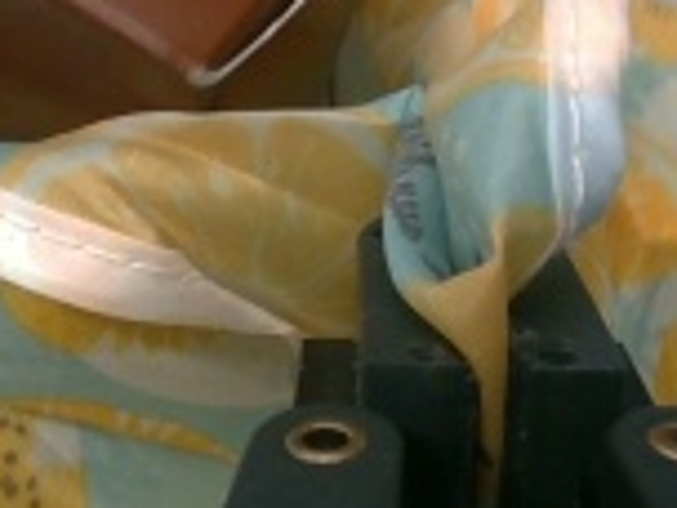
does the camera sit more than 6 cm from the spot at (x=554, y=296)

Yes

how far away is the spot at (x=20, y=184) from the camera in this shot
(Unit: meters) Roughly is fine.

Roughly 0.10 m

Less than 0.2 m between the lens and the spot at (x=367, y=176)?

Yes

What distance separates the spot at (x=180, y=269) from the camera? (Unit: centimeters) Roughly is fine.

Roughly 12 cm

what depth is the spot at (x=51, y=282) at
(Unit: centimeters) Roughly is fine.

Roughly 11 cm

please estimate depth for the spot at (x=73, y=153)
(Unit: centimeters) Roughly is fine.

Roughly 11 cm

